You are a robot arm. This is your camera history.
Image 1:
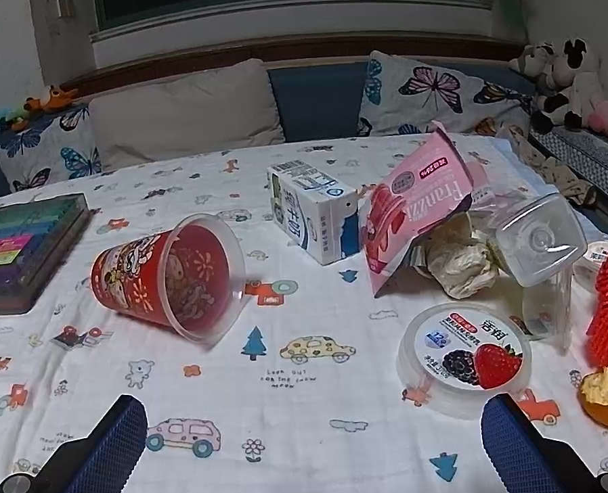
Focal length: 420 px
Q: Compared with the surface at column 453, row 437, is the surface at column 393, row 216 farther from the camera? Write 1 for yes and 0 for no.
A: 1
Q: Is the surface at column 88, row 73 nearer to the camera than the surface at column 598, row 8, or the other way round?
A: The surface at column 598, row 8.
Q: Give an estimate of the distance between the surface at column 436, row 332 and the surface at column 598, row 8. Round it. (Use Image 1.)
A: I get 1.54 m.
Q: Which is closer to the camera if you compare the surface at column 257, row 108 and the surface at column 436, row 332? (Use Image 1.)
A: The surface at column 436, row 332, it seems.
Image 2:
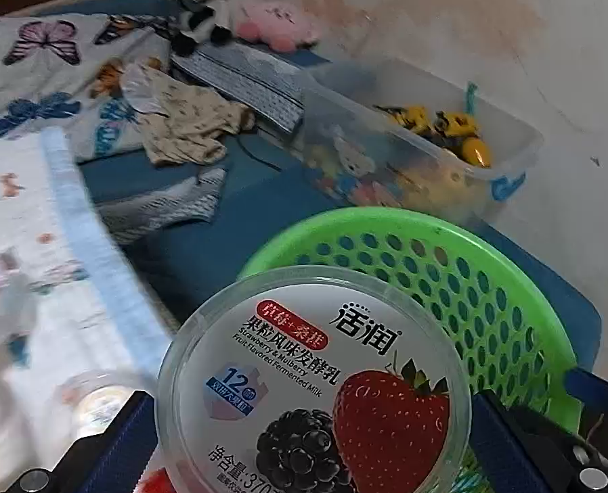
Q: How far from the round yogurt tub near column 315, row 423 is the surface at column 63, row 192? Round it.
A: Estimated: 0.36 m.
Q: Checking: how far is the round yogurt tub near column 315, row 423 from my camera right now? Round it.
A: The depth is 0.10 m.
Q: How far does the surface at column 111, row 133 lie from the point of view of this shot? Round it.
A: Estimated at 0.92 m.
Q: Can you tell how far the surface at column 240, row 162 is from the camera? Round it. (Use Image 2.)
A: Close to 0.96 m.
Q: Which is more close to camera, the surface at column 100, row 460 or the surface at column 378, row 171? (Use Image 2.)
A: the surface at column 100, row 460
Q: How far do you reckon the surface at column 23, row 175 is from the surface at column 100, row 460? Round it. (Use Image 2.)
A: 0.41 m
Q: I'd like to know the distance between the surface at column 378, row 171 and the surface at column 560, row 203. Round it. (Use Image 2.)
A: That's roughly 0.41 m.
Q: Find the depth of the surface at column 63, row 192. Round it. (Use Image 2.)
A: About 0.35 m.
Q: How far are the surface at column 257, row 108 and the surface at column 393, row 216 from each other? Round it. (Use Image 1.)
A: About 1.06 m.
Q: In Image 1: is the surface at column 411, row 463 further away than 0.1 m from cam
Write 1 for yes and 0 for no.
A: 1
